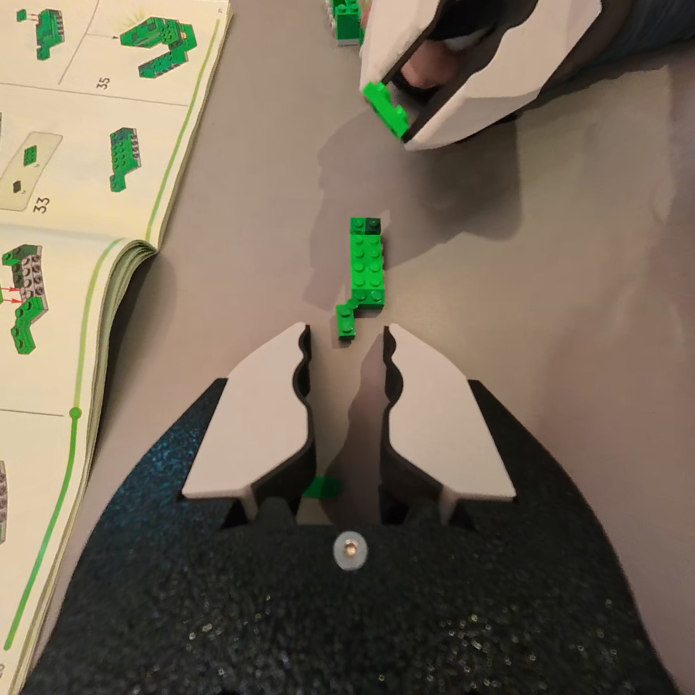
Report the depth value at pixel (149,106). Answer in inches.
7.0 in
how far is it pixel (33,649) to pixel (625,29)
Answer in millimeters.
439 mm
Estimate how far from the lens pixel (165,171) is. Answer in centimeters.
16.6 cm
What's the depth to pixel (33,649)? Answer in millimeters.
106 mm
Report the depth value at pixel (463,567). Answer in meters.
0.048 m
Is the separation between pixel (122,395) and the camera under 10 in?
yes
